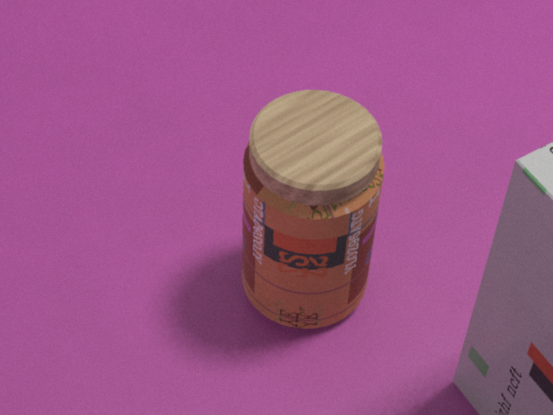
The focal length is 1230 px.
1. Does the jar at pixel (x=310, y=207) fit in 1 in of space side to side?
nope
